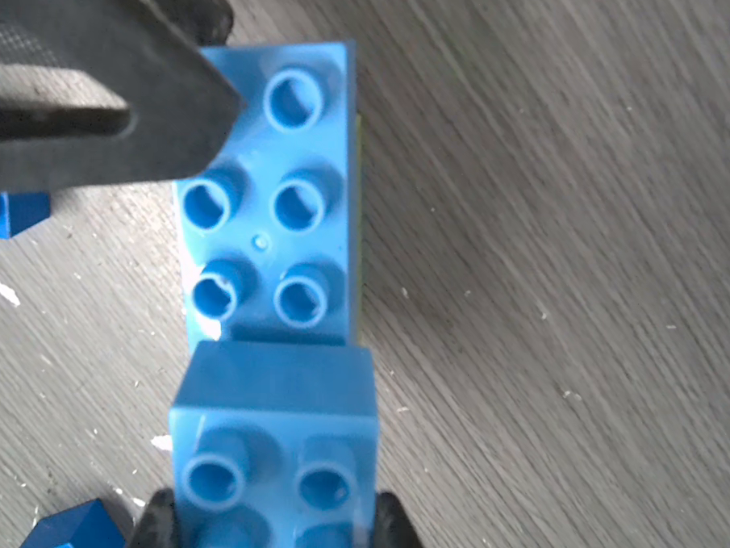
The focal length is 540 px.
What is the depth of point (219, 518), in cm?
8.2
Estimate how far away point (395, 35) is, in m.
0.138
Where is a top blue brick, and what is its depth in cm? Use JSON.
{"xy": [270, 211], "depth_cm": 8.7}
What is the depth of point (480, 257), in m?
0.149
